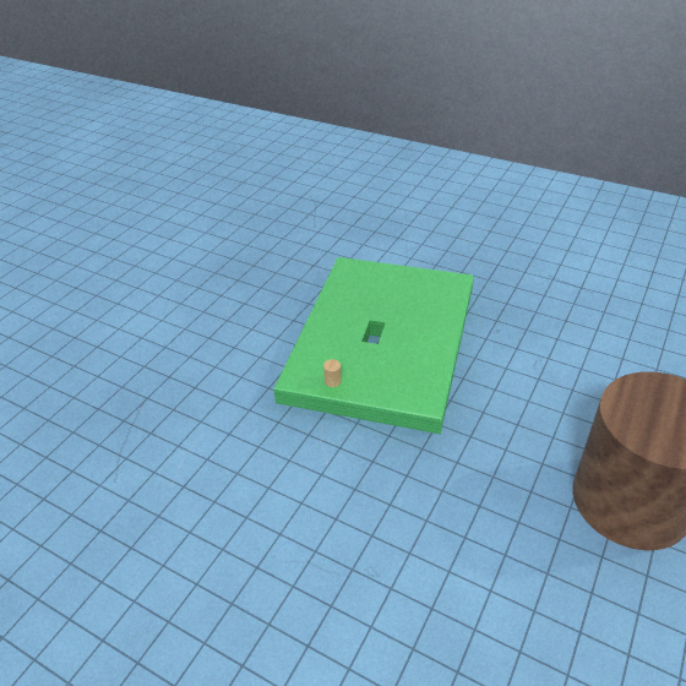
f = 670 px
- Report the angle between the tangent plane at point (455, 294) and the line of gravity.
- ~90°
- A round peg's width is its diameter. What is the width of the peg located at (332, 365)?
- ~0.6 cm
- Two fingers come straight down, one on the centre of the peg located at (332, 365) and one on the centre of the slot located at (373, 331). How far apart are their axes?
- ~3.3 cm
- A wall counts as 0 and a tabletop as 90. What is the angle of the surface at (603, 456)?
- ~0°
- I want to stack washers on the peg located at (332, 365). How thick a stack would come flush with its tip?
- ~0.8 cm
